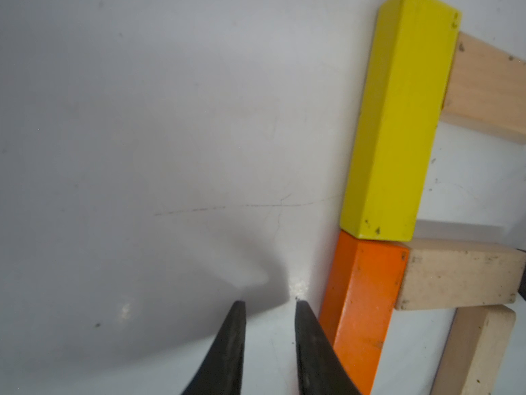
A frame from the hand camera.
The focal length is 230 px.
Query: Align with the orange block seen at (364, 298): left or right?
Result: For the orange block seen at (364, 298), it's right.
